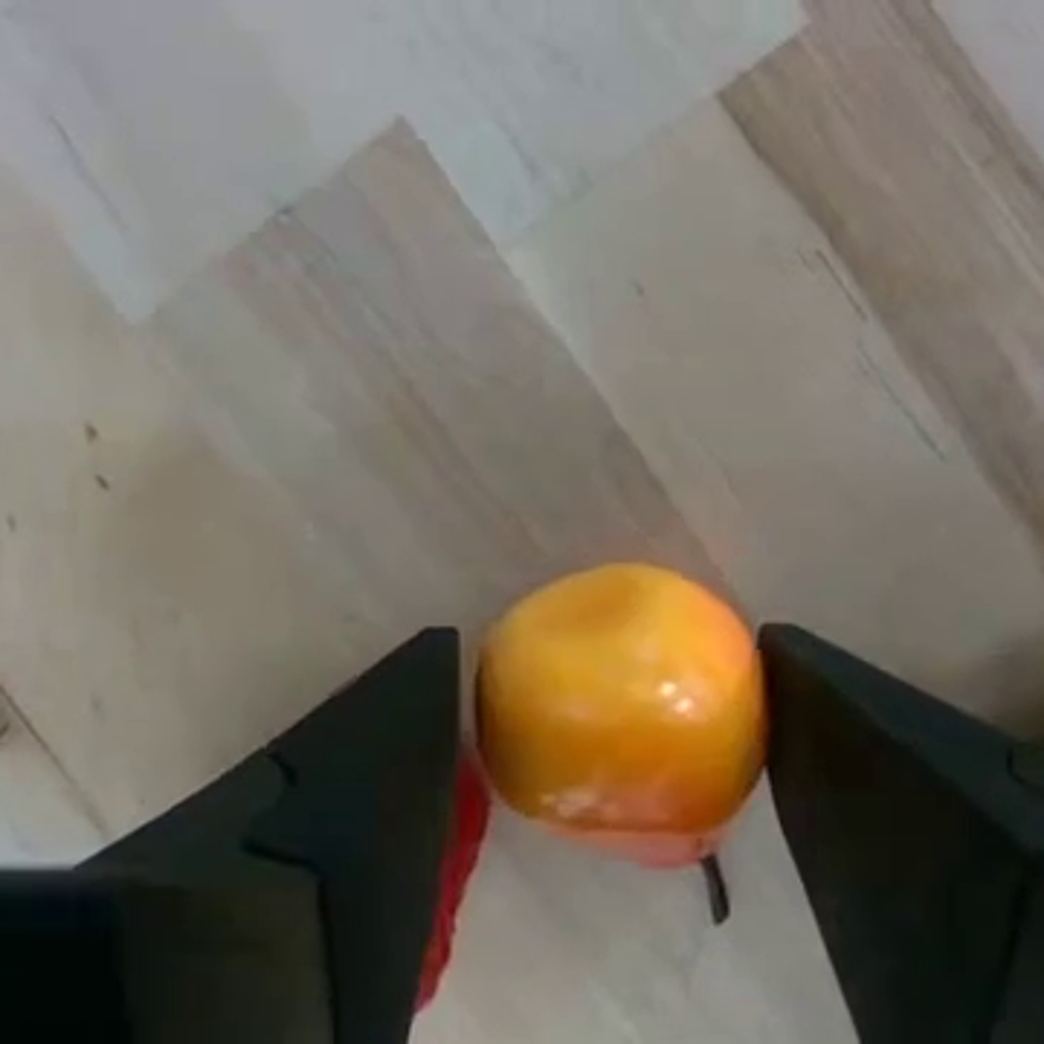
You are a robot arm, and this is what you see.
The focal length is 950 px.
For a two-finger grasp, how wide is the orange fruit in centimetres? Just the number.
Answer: 3.0
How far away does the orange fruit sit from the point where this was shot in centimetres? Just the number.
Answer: 9.4
